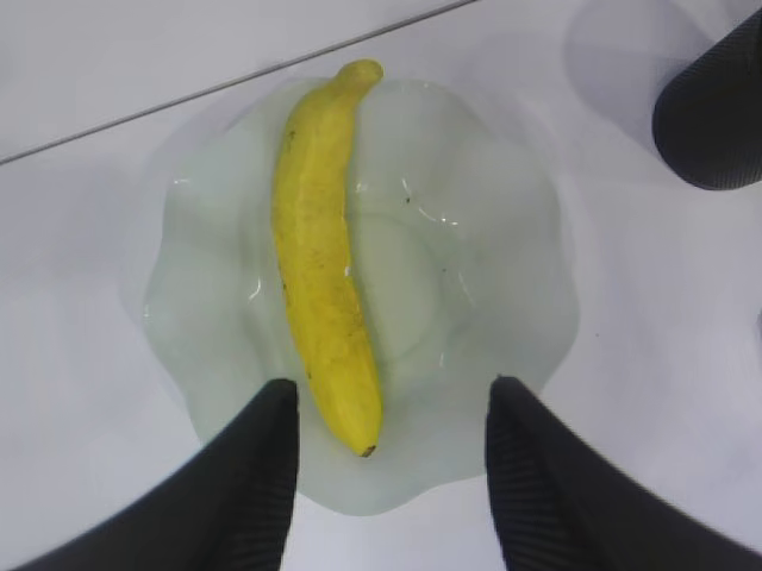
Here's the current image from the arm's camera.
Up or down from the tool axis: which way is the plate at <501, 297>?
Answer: down
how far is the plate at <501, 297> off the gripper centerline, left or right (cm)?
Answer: right: 6.7
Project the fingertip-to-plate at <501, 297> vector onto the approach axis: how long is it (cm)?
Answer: 21.1
